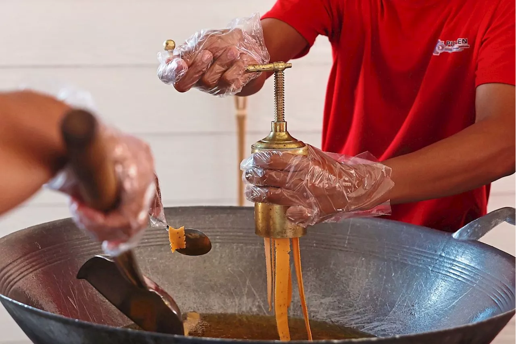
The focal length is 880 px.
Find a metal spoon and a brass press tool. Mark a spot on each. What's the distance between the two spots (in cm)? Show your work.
Metal spoon: at (195, 243), depth ≈ 146.0 cm
Brass press tool: at (273, 141), depth ≈ 138.0 cm
Difference across the image ≈ 20.9 cm
Depth difference = 146.0 - 138.0 = 8.0 cm
Total distance = sqrt(difference across the image^2 + depth difference^2) = sqrt(20.9^2 + 8.0^2) = 22.4 cm
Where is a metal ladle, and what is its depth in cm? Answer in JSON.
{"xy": [124, 264], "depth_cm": 115.8}
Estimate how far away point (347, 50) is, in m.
1.873
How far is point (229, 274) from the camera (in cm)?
159.4
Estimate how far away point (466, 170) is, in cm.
154.6
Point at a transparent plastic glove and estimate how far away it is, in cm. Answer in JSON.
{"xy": [129, 179], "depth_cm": 90.5}
